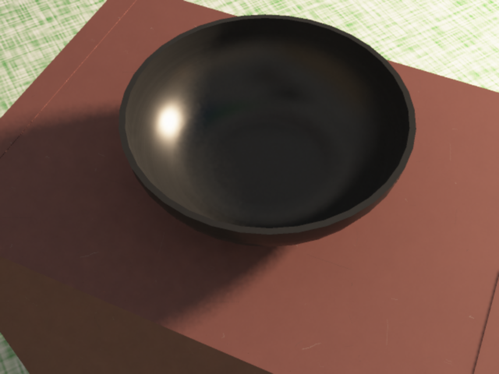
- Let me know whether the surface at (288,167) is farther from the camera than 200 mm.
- Yes.
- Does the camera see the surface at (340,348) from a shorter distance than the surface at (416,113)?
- Yes.
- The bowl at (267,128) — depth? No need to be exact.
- ~359 mm.
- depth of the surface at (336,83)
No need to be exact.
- ~358 mm.
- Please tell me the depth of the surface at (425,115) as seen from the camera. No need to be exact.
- ~370 mm.
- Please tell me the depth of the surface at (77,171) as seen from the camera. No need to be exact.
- ~347 mm.
